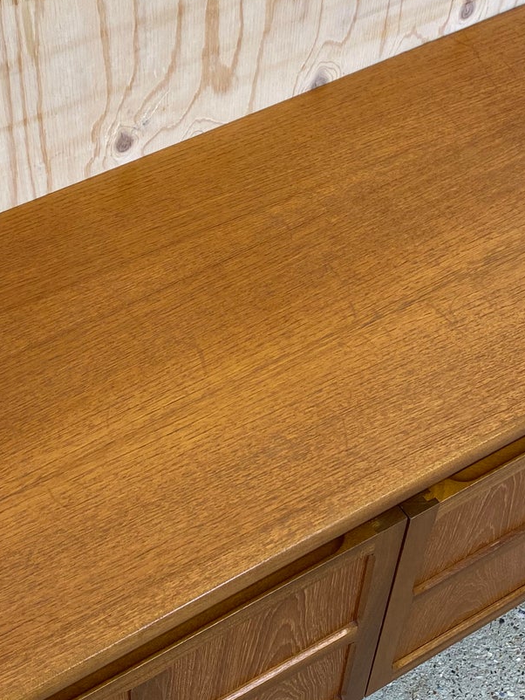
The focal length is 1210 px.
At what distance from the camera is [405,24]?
1.46 meters

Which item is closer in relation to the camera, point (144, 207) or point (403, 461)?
point (403, 461)

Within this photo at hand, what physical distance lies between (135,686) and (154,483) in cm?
17

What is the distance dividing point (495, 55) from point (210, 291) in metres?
0.54

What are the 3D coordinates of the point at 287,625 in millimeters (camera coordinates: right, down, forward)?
(24, 266, 1182)

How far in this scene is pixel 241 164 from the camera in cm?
135

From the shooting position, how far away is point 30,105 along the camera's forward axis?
1209 millimetres

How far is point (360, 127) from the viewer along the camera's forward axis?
4.59 feet

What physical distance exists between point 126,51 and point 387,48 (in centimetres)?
38

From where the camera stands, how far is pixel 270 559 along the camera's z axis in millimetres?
1031

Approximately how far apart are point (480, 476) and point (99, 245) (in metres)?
0.45

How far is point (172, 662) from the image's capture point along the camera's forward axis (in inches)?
41.9

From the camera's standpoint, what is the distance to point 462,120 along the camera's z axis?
142cm

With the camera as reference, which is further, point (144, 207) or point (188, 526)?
point (144, 207)

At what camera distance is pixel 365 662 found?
1.38 m

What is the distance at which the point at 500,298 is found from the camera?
1.24 m

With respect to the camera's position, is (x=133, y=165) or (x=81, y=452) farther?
(x=133, y=165)

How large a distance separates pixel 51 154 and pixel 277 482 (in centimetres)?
44

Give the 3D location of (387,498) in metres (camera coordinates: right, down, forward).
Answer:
(0.11, 0.13, 1.08)

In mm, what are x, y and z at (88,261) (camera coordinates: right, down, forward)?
(-181, -92, 1245)

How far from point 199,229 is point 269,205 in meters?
0.09
